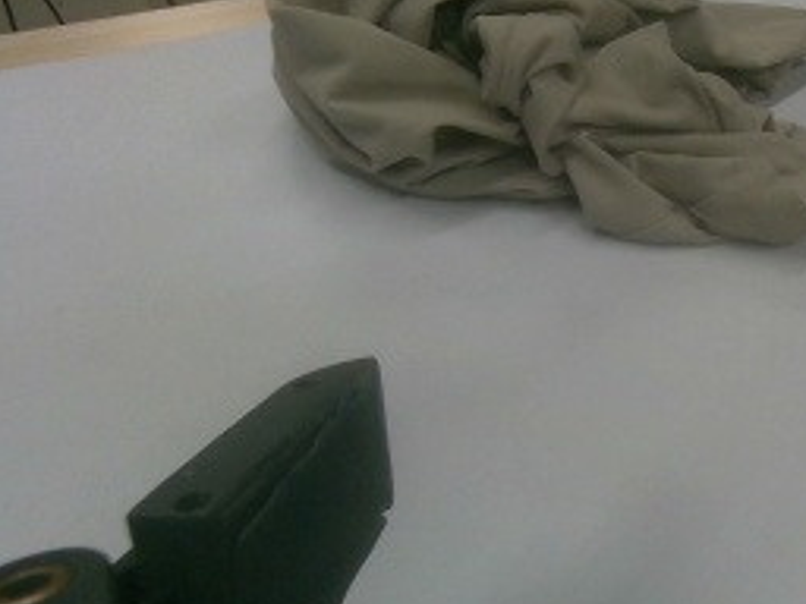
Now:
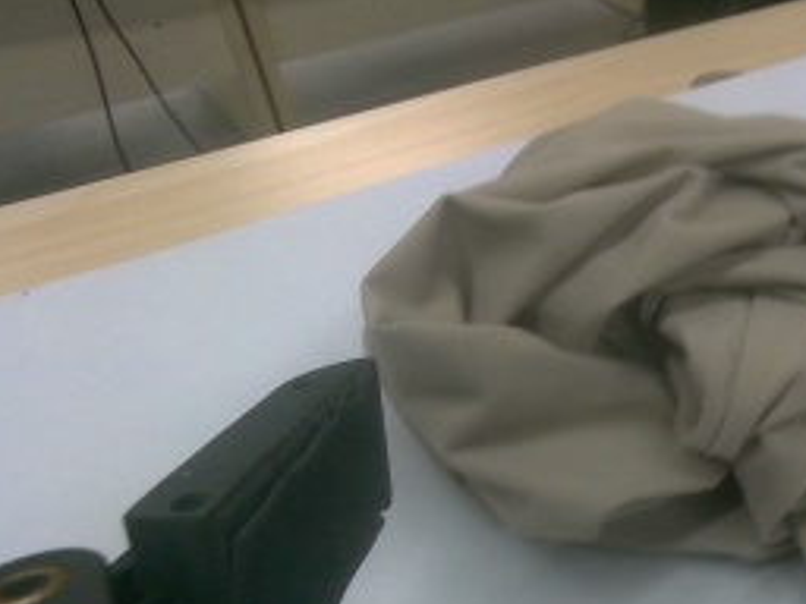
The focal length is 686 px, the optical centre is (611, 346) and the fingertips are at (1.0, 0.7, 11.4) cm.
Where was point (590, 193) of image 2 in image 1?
out of view
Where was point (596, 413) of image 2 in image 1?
[429, 88]
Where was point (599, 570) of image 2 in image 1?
[439, 211]
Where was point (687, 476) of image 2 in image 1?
[489, 123]
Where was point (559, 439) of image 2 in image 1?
[402, 98]
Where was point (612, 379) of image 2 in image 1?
[440, 66]
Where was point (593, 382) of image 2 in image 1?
[426, 64]
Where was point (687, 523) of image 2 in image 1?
[498, 174]
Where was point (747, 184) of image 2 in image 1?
out of view
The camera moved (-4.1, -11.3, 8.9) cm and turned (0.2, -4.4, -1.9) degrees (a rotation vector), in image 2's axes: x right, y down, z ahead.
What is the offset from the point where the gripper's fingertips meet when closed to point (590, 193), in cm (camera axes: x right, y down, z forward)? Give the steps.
Same point in image 1: out of view, so can't triangulate
Depth by eye ≈ 16.5 cm
Right of the camera = (x - centre x) * depth / focal length = (590 - 611) * 16.5 / 686 = -0.5 cm
Down from the camera = (y - centre y) * depth / focal length = (193 - 346) * 16.5 / 686 = -3.7 cm
Offset = (right, down, depth) - fingertips = (-0.5, -3.7, 16.5) - (1.0, 0.7, 11.4) = (-1.5, -4.4, 5.1) cm
Between the fingers? no
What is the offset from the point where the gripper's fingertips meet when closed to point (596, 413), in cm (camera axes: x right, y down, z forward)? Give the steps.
Same point in image 1: (429, 88)
Lens distortion: small
With the camera's turn undone = (429, 88) rotated by (-0.2, 4.4, 1.9) degrees = (493, 90)
Parallax in y = 90 - 413 = -323 px
Pixels from centre = 90 - 346 = -256 px
Depth = (focal length * move down - pixels from centre * move ahead) / parallax = (686 * (-11.3) - (-256) * 8.9) / (-323) = (-7751.8 - (-2278.4)) / (-323) = -5473.4 / (-323) = 16.9 cm
Right of the camera = (x - centre x) * depth / focal length = (596 - 611) * 16.9 / 686 = -0.4 cm
Down from the camera = (y - centre y) * depth / focal length = (413 - 346) * 16.9 / 686 = 1.7 cm
Offset = (right, down, depth) - fingertips = (-0.4, 1.7, 16.9) - (1.0, 0.7, 11.4) = (-1.4, 1.0, 5.5) cm
Between the fingers? no
